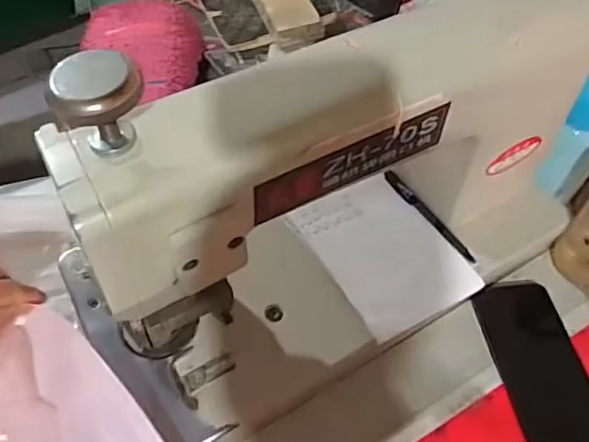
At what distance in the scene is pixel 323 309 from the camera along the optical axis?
0.536 metres

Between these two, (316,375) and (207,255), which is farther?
(316,375)

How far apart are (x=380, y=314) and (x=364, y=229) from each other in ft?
0.300

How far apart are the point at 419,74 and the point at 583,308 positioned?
311 mm

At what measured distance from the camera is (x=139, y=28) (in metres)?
1.089

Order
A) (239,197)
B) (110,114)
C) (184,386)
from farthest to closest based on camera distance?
(184,386)
(239,197)
(110,114)

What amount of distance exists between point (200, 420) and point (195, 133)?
262 millimetres

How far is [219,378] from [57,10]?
4.531ft

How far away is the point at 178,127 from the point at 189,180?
0.035m

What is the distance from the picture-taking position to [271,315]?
0.532 metres

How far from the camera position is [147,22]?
1.105 m

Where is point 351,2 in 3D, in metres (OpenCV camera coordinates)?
(0.145, -0.560, 1.398)

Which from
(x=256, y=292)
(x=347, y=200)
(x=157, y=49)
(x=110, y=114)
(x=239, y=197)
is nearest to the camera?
(x=110, y=114)

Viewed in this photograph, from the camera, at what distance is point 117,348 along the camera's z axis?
52.5 cm

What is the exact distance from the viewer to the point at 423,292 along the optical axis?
550 millimetres

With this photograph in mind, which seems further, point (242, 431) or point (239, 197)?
point (242, 431)

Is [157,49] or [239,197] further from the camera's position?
[157,49]

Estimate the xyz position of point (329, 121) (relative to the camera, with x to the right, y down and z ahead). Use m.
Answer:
(0.022, -0.065, 0.358)

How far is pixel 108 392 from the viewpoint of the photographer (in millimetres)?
443

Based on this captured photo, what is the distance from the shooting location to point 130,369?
0.516 meters

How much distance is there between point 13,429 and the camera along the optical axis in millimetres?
422

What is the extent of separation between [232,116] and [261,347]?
249 mm

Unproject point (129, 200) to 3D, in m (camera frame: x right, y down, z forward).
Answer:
(-0.095, -0.012, 0.314)
